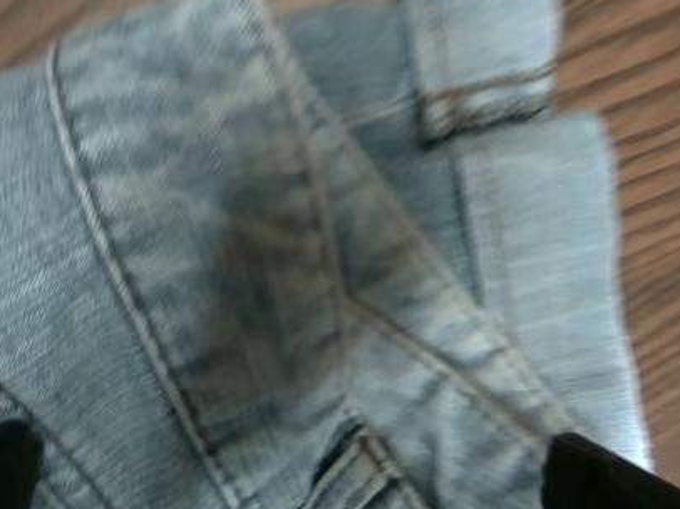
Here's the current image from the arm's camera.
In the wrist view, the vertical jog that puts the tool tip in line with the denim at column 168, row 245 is 1 cm up.
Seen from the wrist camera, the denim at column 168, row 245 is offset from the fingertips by 3 cm to the left.
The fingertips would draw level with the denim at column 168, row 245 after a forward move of 7 cm.
